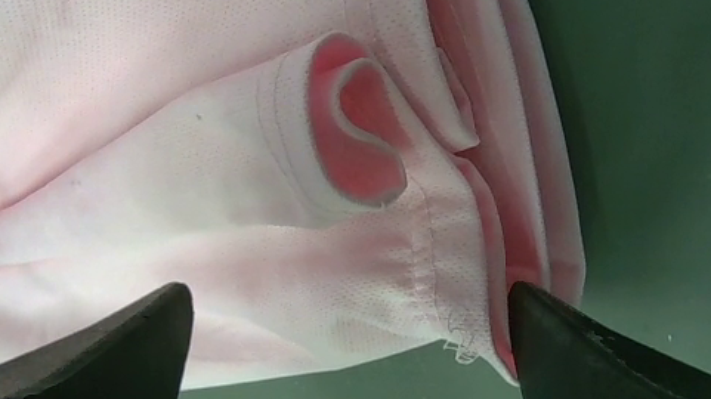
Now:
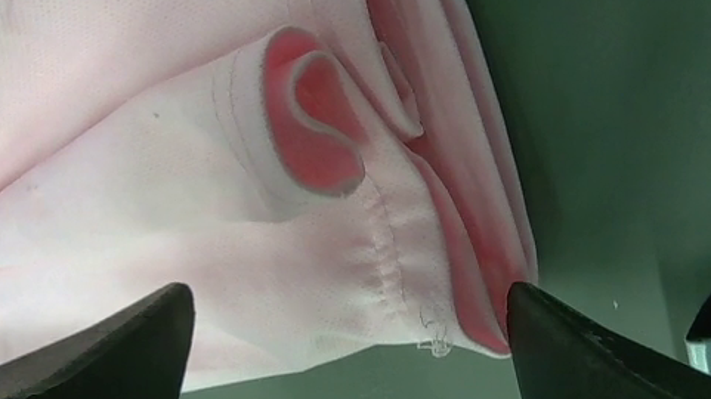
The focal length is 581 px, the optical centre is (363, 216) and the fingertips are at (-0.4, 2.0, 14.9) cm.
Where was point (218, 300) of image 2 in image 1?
[251, 296]
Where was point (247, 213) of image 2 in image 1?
[284, 218]
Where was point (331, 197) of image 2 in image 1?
[371, 206]
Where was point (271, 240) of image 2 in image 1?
[307, 242]
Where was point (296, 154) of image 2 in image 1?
[337, 162]
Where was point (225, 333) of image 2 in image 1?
[258, 327]
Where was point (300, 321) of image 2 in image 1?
[332, 318]
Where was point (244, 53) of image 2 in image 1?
[291, 59]
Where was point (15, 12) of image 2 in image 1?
[70, 7]
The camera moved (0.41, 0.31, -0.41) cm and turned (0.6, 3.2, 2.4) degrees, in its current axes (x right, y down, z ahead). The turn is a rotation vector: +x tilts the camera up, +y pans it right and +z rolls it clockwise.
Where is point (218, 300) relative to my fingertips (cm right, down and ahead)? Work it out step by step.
Match in image 1: (251, 296)
Lens distortion: small
Without the rotation = (251, 296) rotated by (-0.6, -3.2, -2.4) degrees = (220, 309)
Parallax in y = 309 - 300 = 9 px, too small to triangulate
Depth by eye: about 17.7 cm
Right of the camera = (x - centre x) * depth / focal length = (218 - 363) * 17.7 / 581 = -4.4 cm
Down from the camera = (y - centre y) * depth / focal length = (300 - 216) * 17.7 / 581 = 2.6 cm
Offset = (right, down, depth) - fingertips = (-4.4, 2.6, 17.7) - (-0.4, 2.0, 14.9) = (-4.0, 0.6, 2.8) cm
Between the fingers? no
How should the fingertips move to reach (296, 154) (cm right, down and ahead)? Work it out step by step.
Match in image 1: (337, 162)
Lens distortion: too large to triangulate
Depth by eye: about 13.3 cm
Right of the camera = (x - centre x) * depth / focal length = (296 - 363) * 13.3 / 581 = -1.5 cm
Down from the camera = (y - centre y) * depth / focal length = (154 - 216) * 13.3 / 581 = -1.4 cm
Offset = (right, down, depth) - fingertips = (-1.5, -1.4, 13.3) - (-0.4, 2.0, 14.9) = (-1.1, -3.4, -1.6) cm
Between the fingers? no
